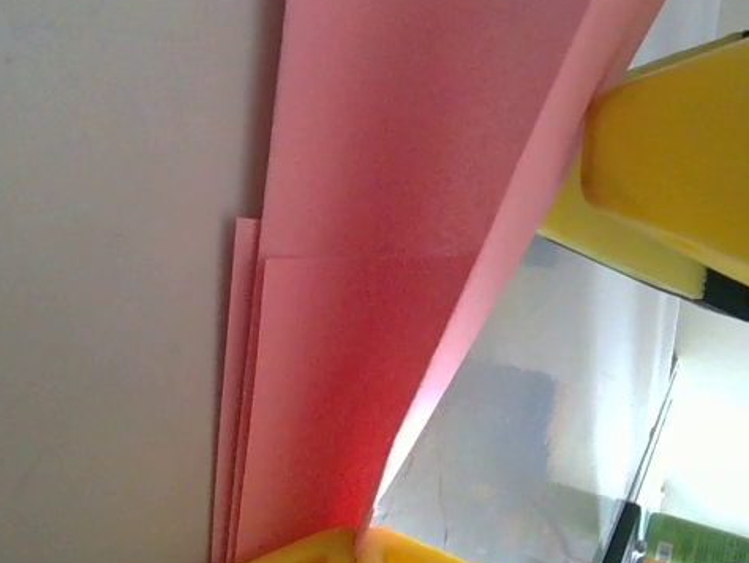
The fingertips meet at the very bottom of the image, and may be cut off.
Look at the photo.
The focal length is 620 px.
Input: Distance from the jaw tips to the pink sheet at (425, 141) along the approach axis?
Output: 0.5 in
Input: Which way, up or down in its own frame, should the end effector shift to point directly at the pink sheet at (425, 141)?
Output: up
